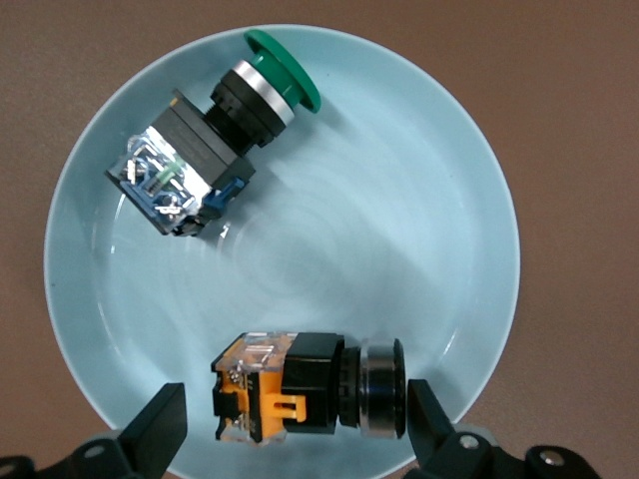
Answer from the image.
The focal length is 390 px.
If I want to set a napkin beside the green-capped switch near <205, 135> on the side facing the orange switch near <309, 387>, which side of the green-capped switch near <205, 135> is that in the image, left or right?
Right.
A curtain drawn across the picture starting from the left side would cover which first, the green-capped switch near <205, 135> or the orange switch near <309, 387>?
The green-capped switch.
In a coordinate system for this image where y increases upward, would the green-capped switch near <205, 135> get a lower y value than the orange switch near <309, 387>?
No.
